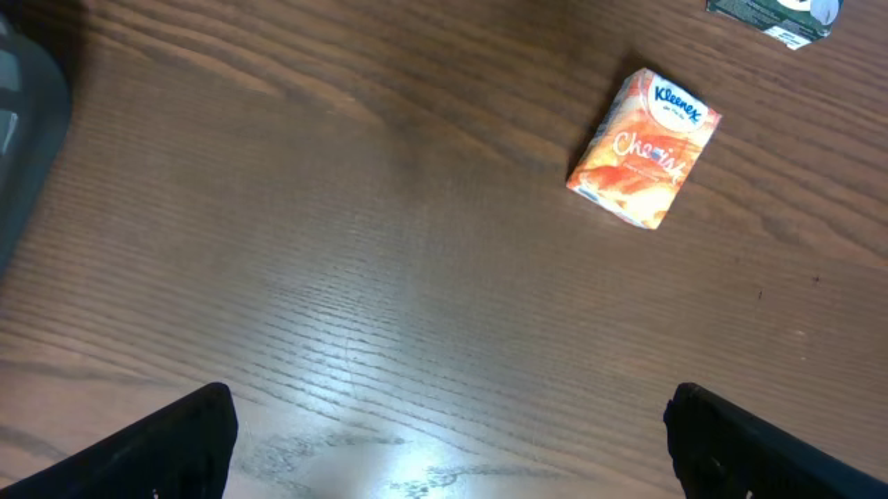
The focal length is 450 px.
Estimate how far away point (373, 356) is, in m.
0.27
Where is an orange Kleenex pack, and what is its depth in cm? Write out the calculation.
Position in the image: (658, 126)
Opposite edges: (609, 209), (680, 87)
Span in the image = sqrt((680 - 609)^2 + (209 - 87)^2) = 141 px
Real span ≈ 7.4 cm
Distance = focal length * real span / span in the image = 450 * 7.4 / 141 = 23.6 cm
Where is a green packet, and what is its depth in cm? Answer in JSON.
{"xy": [797, 21], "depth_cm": 24.8}
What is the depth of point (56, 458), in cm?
26.2
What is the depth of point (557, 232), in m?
0.27
